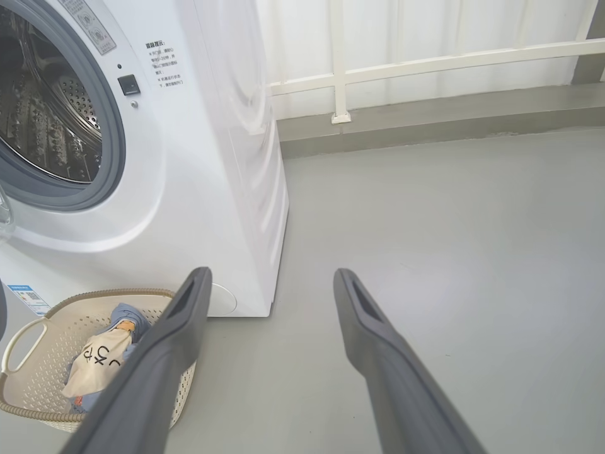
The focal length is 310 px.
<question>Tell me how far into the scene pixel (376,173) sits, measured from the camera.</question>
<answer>106.5cm.</answer>
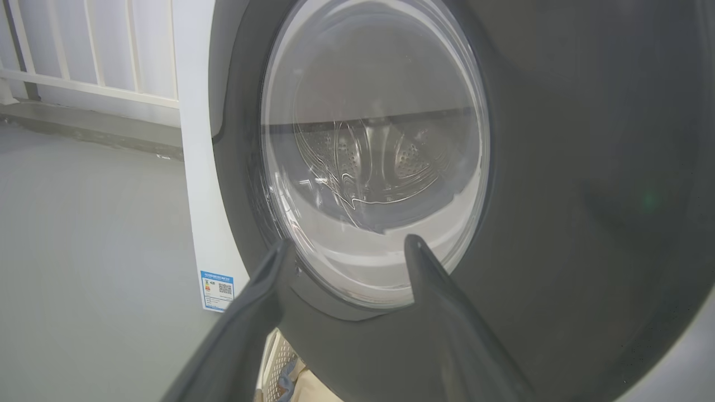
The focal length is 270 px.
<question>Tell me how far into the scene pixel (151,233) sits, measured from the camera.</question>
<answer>72.9cm.</answer>
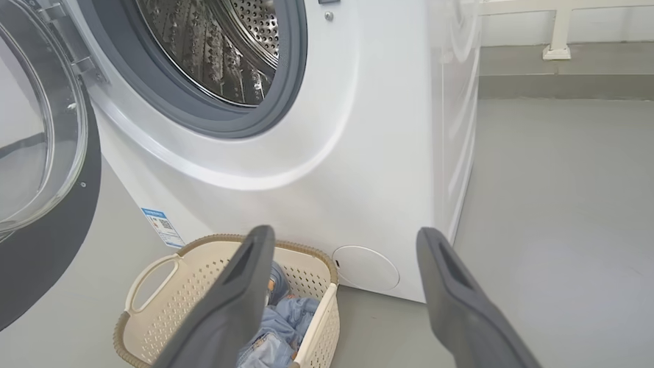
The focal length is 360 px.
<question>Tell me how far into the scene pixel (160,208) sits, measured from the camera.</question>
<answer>70.6cm.</answer>
